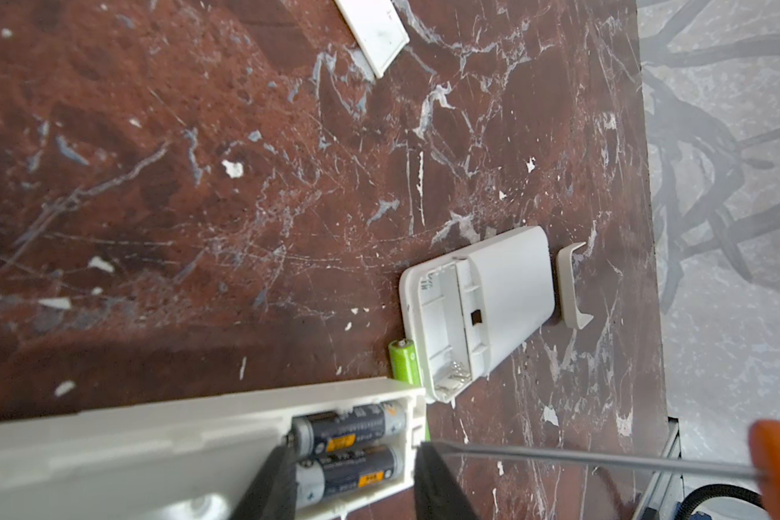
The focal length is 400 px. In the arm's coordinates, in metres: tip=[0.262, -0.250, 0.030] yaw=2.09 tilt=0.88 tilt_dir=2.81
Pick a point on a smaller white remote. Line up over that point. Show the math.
Smaller white remote: pixel (478, 307)
Going straight down, the gripper lands at: (317, 456)
Error right in the image ~ 0.099 m
Error up in the image ~ 0.030 m
Image right, in the arm's axes = (cos(yaw), sin(yaw)) = (cos(2.09), sin(2.09)) = (-0.496, 0.868)
Image up, in the arm's axes = (-sin(yaw), cos(yaw)) = (-0.868, -0.496)
Move = error right * image right + error up * image up = 0.099 * (-0.496, 0.868) + 0.030 * (-0.868, -0.496) = (-0.075, 0.071) m
Target = tip + move = (0.262, -0.250) + (-0.075, 0.071) = (0.187, -0.179) m
Length of the move = sqrt((-0.075)**2 + 0.071**2) = 0.103 m
Lined up already (within 0.02 m)? 0.103 >= 0.02, so no
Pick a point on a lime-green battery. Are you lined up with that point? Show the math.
Lime-green battery: pixel (404, 366)
Going straight down, the gripper lands at: (317, 456)
Error right in the image ~ 0.057 m
Error up in the image ~ 0.010 m
Image right, in the arm's axes = (cos(yaw), sin(yaw)) = (cos(2.09), sin(2.09)) = (-0.496, 0.868)
Image up, in the arm's axes = (-sin(yaw), cos(yaw)) = (-0.868, -0.496)
Move = error right * image right + error up * image up = 0.057 * (-0.496, 0.868) + 0.010 * (-0.868, -0.496) = (-0.037, 0.045) m
Target = tip + move = (0.262, -0.250) + (-0.037, 0.045) = (0.225, -0.205) m
Length of the move = sqrt((-0.037)**2 + 0.045**2) = 0.058 m
Lined up (within 0.02 m)? 0.058 >= 0.02, so no
